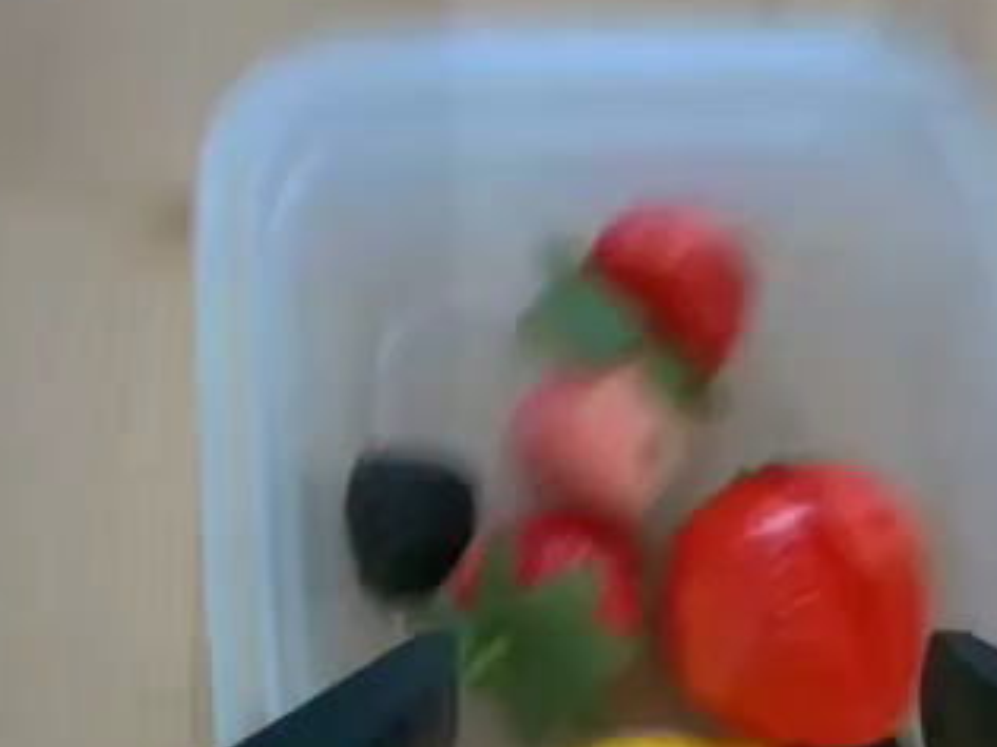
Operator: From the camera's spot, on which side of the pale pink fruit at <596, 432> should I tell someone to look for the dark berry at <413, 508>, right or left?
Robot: Left
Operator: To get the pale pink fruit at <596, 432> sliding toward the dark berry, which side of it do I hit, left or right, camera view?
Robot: Right
